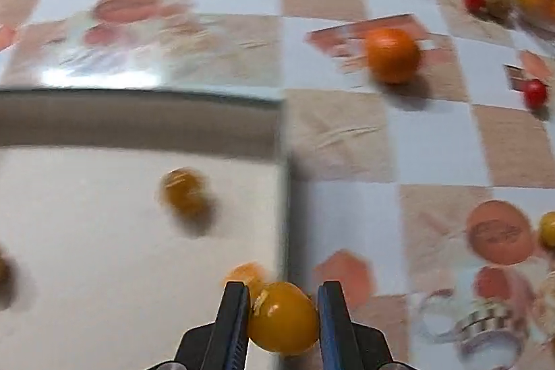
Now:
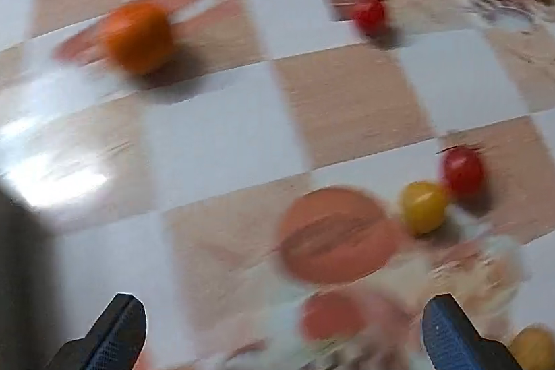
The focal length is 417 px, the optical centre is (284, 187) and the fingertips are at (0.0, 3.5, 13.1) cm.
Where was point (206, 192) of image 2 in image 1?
[428, 180]
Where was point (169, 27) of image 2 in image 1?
[419, 57]
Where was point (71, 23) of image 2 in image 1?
[320, 17]
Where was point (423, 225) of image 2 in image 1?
[552, 240]
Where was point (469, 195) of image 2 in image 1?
out of view
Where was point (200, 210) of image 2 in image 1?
[423, 191]
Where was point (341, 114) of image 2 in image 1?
[511, 155]
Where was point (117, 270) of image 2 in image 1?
[361, 217]
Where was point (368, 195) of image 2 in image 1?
[522, 213]
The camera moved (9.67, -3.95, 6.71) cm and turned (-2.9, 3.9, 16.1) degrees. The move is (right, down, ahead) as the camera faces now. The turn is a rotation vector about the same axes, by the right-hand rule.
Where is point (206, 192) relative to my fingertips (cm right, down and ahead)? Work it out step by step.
Same point in image 1: (428, 180)
Lens distortion: small
With the camera's turn undone = (428, 180) rotated by (2.9, -3.9, -16.1) degrees = (388, 124)
Disparity in x = 388 - 206 = 182 px
Pixels from centre = 388 - 284 = 104 px
Depth = (focal length · move right - pixels from centre · move ahead) / disparity = (417 · 9.67 - 104 · 6.71) / 182 = (4032.39 - 697.84) / 182 = 3334.55 / 182 = 18.3 cm
Right of the camera = (x - centre x) · depth / focal length = (206 - 284) · 18.3 / 417 = -3.4 cm
Down from the camera = (y - centre y) · depth / focal length = (192 - 187) · 18.3 / 417 = 0.2 cm
From the fingertips = (right, down, depth) - fingertips = (-3.4, 0.2, 18.3) - (0.0, 3.5, 13.1) = (-3.4, -3.3, 5.2) cm
Between the fingers? no
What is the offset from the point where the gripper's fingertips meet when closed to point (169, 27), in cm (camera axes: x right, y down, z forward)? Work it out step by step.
Same point in image 1: (419, 57)
Lens distortion: too large to triangulate
Depth by eye ≈ 18.1 cm
Right of the camera ≈ -5.4 cm
Down from the camera ≈ -7.5 cm
From the fingertips = (right, down, depth) - fingertips = (-5.4, -7.5, 18.1) - (0.0, 3.5, 13.1) = (-5.4, -11.0, 5.0) cm
Between the fingers? no
